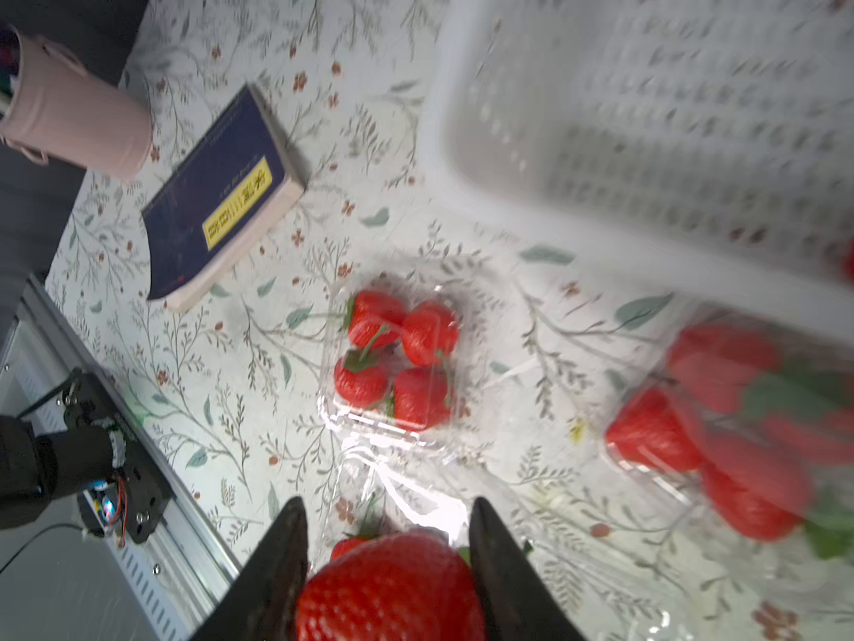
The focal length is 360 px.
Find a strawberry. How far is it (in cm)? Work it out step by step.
Pixel: (395, 591)
Opposite edges: (306, 585), (474, 585)
Size in the image = 474 − 306 = 168 px
True size ≈ 3.2 cm
Distance from the camera = focal length × true size ÷ size in the image = 360 × 3.2 ÷ 168 = 6.9 cm
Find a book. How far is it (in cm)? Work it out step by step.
Pixel: (231, 190)
Opposite edges: (148, 290), (276, 137)
Size in the image = √((276 − 148)² + (290 − 137)²) = 199 px
True size ≈ 18.8 cm
Distance from the camera = focal length × true size ÷ size in the image = 360 × 18.8 ÷ 199 = 34.0 cm
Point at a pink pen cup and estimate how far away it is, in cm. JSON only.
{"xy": [71, 116], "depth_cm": 35.3}
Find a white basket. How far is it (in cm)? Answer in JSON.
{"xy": [694, 141], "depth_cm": 20.2}
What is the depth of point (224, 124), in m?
0.350
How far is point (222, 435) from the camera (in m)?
0.341
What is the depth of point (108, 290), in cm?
43.5
